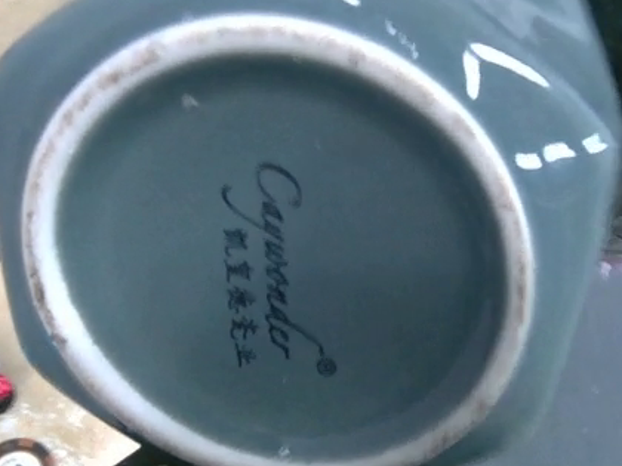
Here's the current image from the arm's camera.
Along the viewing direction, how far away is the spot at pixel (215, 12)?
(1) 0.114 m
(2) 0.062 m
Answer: (2)
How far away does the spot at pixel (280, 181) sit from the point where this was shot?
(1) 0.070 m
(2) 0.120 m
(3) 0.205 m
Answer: (1)
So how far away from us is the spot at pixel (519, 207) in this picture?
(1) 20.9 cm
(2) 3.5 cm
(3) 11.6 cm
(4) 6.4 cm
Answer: (4)
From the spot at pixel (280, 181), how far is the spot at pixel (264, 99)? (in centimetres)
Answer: 0.9 cm
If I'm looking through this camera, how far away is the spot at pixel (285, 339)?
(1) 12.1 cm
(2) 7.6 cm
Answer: (2)
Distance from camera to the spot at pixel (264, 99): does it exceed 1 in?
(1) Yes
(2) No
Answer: (1)
